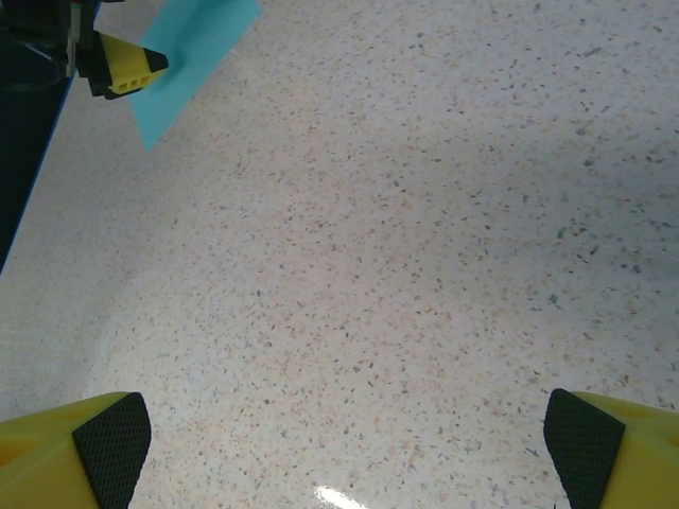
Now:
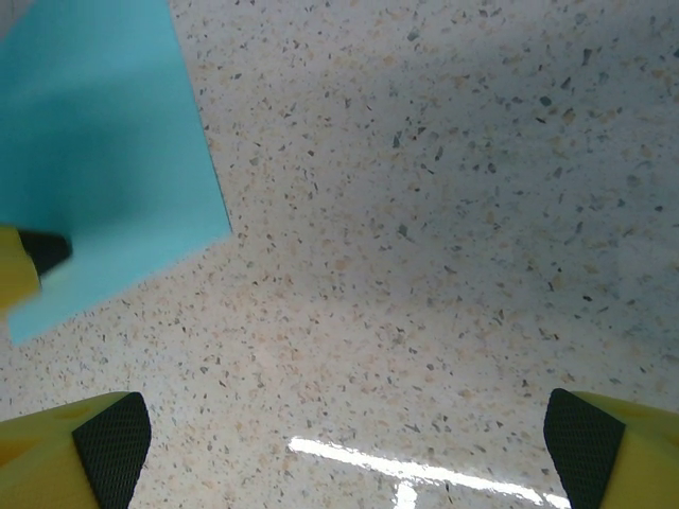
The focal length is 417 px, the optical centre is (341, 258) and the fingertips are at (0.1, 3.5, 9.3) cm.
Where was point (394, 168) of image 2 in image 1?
[554, 252]
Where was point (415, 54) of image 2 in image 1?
[587, 176]
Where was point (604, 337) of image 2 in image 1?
out of view
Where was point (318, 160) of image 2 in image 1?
[492, 233]
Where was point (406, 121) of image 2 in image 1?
[571, 221]
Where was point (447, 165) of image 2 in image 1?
[599, 259]
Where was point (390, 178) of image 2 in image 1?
[550, 259]
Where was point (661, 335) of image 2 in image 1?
out of view
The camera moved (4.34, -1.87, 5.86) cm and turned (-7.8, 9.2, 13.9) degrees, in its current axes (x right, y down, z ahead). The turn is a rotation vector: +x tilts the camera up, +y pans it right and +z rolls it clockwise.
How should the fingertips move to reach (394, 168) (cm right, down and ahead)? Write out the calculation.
In image 1: (554, 252)
Lens distortion: small
With the camera's turn undone = (554, 252) rotated by (7.8, -9.2, -13.9) degrees = (465, 156)
Shift in x = 465 - 394 = 71 px
Pixels from centre = 465 - 341 = 124 px
Depth = (focal length · move right - pixels from centre · move ahead) / shift = (417 · 4.34 - 124 · 5.86) / 71 = (1809.78 - 726.64) / 71 = 1083.14 / 71 = 15.3 cm
Right of the camera = (x - centre x) · depth / focal length = (394 - 341) · 15.3 / 417 = 1.9 cm
Down from the camera = (y - centre y) · depth / focal length = (168 - 258) · 15.3 / 417 = -3.3 cm
From the fingertips = (right, down, depth) - fingertips = (1.9, -3.3, 15.3) - (0.1, 3.5, 9.3) = (1.8, -6.8, 6.0) cm
Is that point where the fingertips would close? no
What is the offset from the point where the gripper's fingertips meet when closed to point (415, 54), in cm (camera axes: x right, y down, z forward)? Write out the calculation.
In image 1: (587, 176)
Lens distortion: small
With the camera's turn undone = (587, 176) rotated by (7.8, -9.2, -13.9) degrees = (481, 76)
Shift in x = 481 - 415 = 66 px
Pixels from centre = 481 - 341 = 140 px
Depth = (focal length · move right - pixels from centre · move ahead) / shift = (417 · 4.34 - 140 · 5.86) / 66 = (1809.78 - 820.4) / 66 = 989.38 / 66 = 15.0 cm
Right of the camera = (x - centre x) · depth / focal length = (415 - 341) · 15.0 / 417 = 2.7 cm
Down from the camera = (y - centre y) · depth / focal length = (54 - 258) · 15.0 / 417 = -7.3 cm
From the fingertips = (right, down, depth) - fingertips = (2.7, -7.3, 15.0) - (0.1, 3.5, 9.3) = (2.6, -10.8, 5.7) cm
Is that point where the fingertips would close? no
